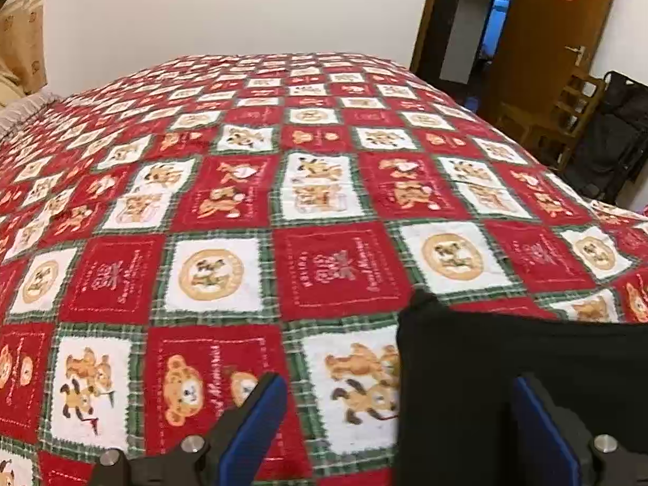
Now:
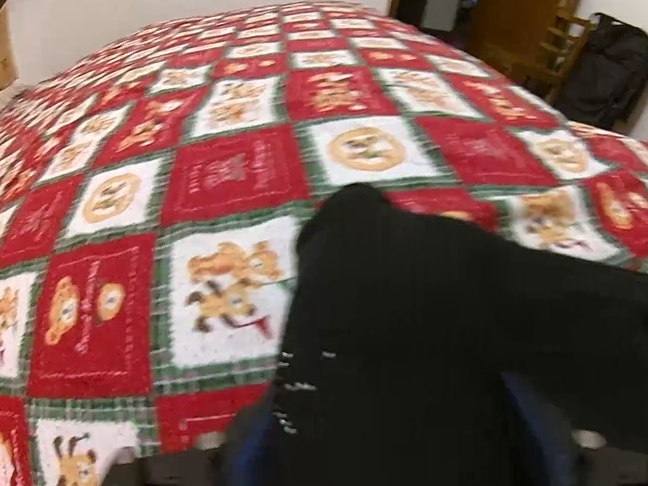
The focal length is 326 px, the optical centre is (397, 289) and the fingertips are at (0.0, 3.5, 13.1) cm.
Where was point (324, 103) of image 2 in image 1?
[403, 198]
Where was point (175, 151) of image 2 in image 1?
[271, 234]
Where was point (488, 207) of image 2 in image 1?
[551, 317]
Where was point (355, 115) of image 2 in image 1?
[435, 218]
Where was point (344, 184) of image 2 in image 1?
[444, 293]
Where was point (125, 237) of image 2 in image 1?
[245, 325]
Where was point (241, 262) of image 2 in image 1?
[375, 364]
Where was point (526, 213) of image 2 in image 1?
[576, 319]
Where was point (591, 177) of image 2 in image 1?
[619, 275]
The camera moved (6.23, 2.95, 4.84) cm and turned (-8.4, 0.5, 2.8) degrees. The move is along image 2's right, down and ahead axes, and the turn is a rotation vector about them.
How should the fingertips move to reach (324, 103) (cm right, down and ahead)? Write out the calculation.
Same point in image 1: (403, 198)
Lens distortion: too large to triangulate
Depth ≈ 24.8 cm
Right of the camera ≈ -6.4 cm
Down from the camera ≈ -16.4 cm
From the fingertips = (right, down, depth) - fingertips = (-6.4, -16.4, 24.8) - (0.0, 3.5, 13.1) = (-6.4, -19.9, 11.7) cm
Would the fingertips close on that exact spot? no
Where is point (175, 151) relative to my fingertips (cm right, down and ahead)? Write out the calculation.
Same point in image 1: (271, 234)
Lens distortion: too large to triangulate
Depth ≈ 19.1 cm
Right of the camera ≈ -17.0 cm
Down from the camera ≈ -10.6 cm
From the fingertips = (right, down, depth) - fingertips = (-17.0, -10.6, 19.1) - (0.0, 3.5, 13.1) = (-17.0, -14.1, 6.0) cm
Would the fingertips close on that exact spot? no
